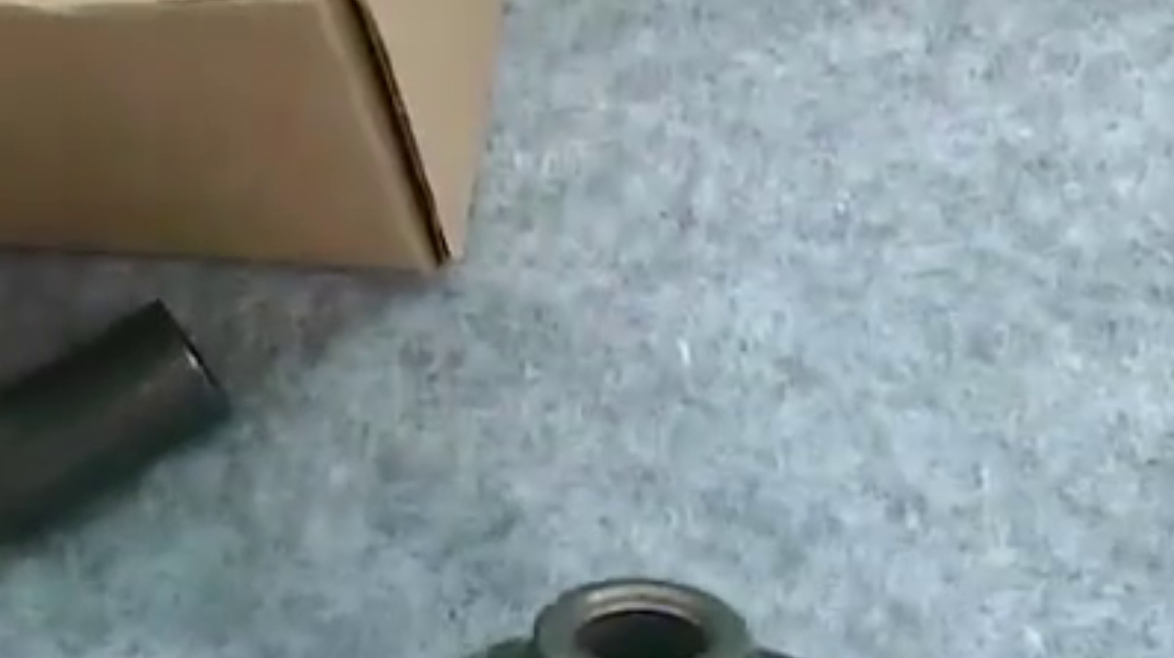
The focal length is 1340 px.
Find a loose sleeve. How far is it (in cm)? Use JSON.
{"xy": [81, 417], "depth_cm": 17.1}
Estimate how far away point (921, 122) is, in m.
0.209
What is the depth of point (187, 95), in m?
0.152
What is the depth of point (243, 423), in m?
0.185
